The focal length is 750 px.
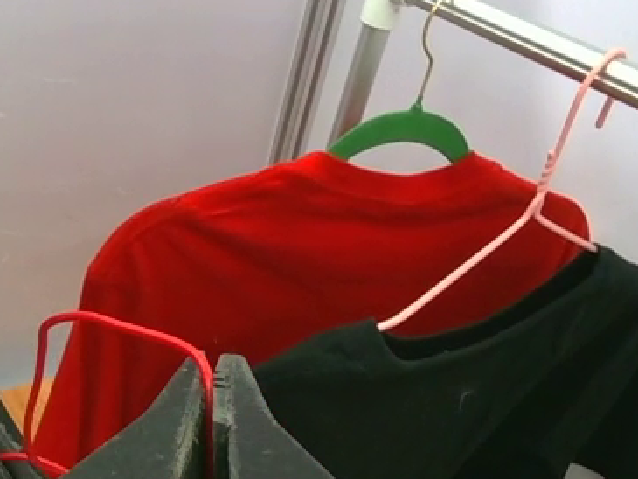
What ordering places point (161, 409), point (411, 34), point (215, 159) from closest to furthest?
point (161, 409), point (411, 34), point (215, 159)

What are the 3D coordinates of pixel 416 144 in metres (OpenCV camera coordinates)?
(0.067, -0.066, 0.540)

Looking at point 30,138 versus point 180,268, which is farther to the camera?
point 30,138

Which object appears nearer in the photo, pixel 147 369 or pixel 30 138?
pixel 147 369

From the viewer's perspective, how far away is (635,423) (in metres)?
0.634

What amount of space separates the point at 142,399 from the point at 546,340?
28.9cm

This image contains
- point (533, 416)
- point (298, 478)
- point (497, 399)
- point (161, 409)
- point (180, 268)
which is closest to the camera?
point (298, 478)

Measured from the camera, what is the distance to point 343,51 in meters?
0.866

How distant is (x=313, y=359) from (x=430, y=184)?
0.627 ft

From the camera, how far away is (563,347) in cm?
55.7

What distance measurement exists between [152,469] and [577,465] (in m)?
0.701

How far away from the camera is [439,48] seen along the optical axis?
770 millimetres

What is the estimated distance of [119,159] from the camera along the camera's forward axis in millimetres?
807

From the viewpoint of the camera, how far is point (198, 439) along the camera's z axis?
0.097 meters

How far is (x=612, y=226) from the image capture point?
65.7cm

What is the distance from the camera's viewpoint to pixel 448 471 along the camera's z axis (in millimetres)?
622

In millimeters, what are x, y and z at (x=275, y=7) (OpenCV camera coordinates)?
(-51, -252, 832)

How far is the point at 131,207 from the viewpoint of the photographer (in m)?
0.850

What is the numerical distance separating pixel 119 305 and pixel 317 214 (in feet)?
0.487

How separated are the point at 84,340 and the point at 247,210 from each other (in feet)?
0.461

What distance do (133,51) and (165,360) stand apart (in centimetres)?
36.2

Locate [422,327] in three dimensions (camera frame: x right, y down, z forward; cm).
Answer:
(8.3, 7.3, 62.8)

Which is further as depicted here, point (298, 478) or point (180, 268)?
point (180, 268)
